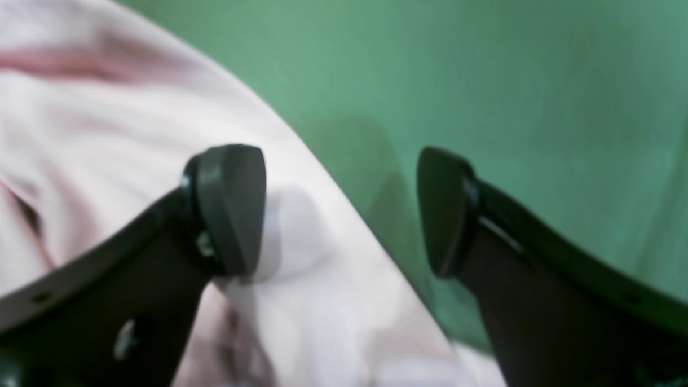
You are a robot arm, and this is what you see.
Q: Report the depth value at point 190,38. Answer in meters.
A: 0.149 meters
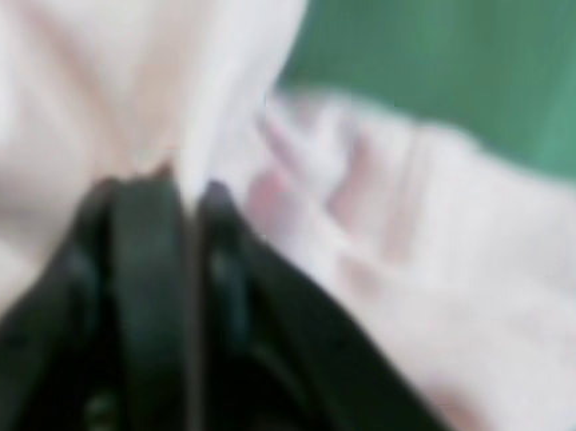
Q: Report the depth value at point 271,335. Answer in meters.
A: 0.088 meters
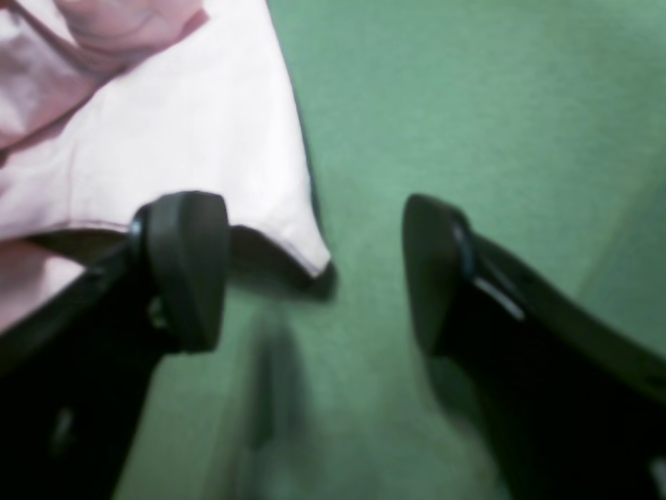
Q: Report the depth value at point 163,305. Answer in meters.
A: 0.082 meters
